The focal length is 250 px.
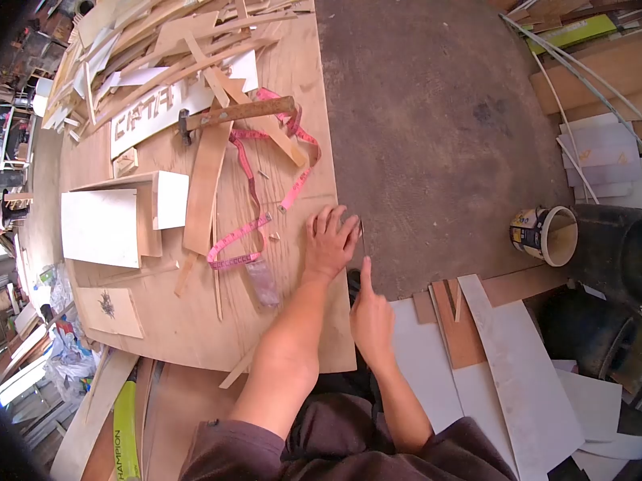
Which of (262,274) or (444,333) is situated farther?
(444,333)

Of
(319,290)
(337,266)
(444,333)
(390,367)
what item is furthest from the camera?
(444,333)

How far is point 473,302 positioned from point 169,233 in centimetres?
133.4

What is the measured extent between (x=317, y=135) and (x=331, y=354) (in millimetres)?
516

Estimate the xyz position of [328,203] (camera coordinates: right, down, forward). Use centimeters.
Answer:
(1.6, -7.6, 50.3)

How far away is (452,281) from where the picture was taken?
1.222 meters

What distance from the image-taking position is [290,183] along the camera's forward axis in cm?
51.6

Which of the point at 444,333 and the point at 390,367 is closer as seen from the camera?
the point at 390,367

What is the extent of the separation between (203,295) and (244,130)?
0.414 metres

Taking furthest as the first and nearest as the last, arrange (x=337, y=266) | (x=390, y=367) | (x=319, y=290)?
(x=337, y=266) > (x=319, y=290) > (x=390, y=367)

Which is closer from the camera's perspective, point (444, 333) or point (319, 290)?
point (319, 290)

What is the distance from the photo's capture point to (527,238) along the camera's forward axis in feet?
3.216

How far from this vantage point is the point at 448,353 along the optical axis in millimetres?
949

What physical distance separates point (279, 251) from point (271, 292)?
3.64 inches

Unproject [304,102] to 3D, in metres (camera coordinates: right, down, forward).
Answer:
(-0.040, -0.305, 0.487)

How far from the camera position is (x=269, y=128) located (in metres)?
0.489

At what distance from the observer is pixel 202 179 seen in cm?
50.1

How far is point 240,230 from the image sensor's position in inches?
21.01

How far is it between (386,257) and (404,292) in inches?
8.77

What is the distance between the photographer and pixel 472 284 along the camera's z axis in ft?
3.839

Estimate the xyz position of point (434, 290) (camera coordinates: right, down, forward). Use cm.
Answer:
(61.3, 27.7, 122.7)

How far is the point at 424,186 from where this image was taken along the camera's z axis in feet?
3.989

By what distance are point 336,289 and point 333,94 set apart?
110.3 centimetres
